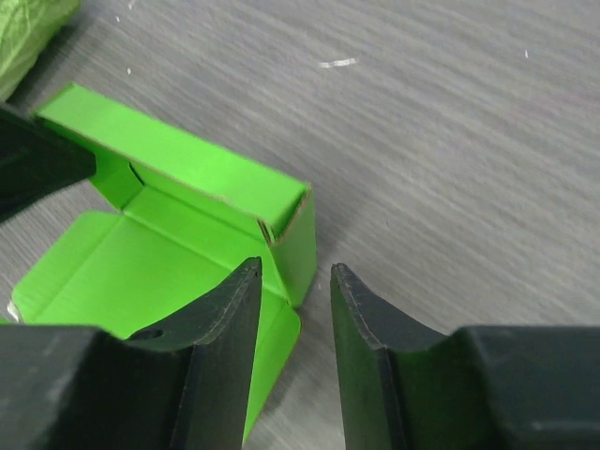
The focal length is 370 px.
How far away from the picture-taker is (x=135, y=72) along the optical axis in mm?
274

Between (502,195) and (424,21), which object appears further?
(424,21)

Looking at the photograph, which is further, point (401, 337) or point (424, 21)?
point (424, 21)

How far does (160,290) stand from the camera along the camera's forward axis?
0.651 ft

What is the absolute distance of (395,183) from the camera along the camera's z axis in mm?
211

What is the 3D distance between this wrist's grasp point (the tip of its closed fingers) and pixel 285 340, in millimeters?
55

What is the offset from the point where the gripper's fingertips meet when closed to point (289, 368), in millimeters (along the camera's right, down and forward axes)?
(-4, 59, 46)

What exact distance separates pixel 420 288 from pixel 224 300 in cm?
12.6

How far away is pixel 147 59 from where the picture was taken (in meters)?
0.275

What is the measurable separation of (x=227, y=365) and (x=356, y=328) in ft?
0.104

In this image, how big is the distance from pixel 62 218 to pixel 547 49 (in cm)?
32.8

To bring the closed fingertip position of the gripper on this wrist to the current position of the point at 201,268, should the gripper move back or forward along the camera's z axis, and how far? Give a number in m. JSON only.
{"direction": "forward", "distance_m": 0.055}

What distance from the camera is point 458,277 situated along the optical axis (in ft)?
0.626

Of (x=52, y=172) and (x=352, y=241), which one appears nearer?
(x=52, y=172)

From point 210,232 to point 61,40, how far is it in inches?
9.08

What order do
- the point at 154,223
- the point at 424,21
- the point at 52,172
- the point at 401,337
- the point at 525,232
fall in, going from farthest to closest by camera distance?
the point at 424,21
the point at 154,223
the point at 525,232
the point at 52,172
the point at 401,337

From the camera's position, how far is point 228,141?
0.241 meters

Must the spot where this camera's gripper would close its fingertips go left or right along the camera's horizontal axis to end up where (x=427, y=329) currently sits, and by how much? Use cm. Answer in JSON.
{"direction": "right", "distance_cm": 3.1}

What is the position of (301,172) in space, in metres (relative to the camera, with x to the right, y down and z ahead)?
(0.000, -0.032, 0.225)

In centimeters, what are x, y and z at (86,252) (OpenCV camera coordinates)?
(-12.2, 1.6, 20.6)

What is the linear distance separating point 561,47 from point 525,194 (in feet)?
0.314

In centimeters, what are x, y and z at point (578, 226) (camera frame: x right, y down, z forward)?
(14.2, 0.1, 18.6)

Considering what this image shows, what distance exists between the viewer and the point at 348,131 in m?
0.226

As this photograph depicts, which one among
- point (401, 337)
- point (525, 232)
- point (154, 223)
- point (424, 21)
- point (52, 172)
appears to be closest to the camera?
point (401, 337)

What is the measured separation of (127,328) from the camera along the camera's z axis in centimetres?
18.9

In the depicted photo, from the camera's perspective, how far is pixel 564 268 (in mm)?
182

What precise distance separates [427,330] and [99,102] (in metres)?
0.159
